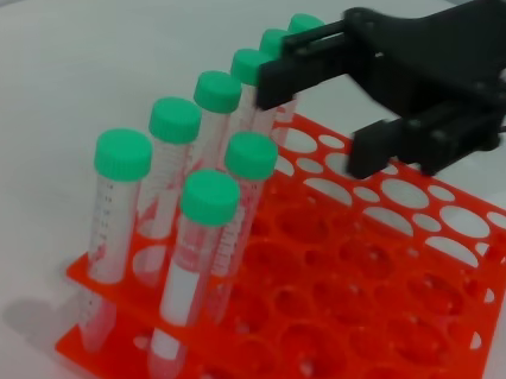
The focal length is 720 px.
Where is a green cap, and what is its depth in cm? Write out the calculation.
Position in the image: (124, 150)
Edge pixels: (95, 155), (151, 155)
Span in pixels = 151 − 95 = 56 px
Actual span ≈ 2.0 cm
Depth = focal length × actual span / span in pixels = 720 × 2.0 / 56 = 25.7 cm
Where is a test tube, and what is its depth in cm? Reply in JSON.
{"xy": [212, 191], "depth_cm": 25.6}
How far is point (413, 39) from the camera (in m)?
0.331
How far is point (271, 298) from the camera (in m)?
0.309
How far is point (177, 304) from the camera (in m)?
0.280
